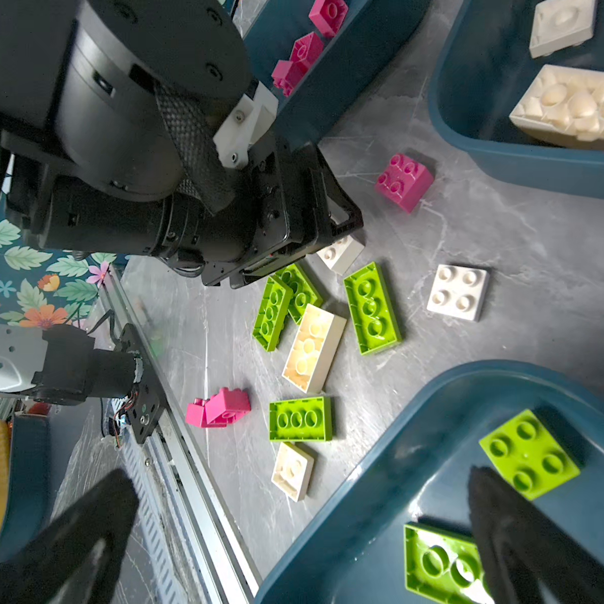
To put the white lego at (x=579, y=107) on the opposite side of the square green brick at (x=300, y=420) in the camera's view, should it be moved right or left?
left
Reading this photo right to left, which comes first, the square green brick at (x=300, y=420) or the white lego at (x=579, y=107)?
the white lego
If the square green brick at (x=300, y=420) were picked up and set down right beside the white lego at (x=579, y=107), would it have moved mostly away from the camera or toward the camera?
toward the camera
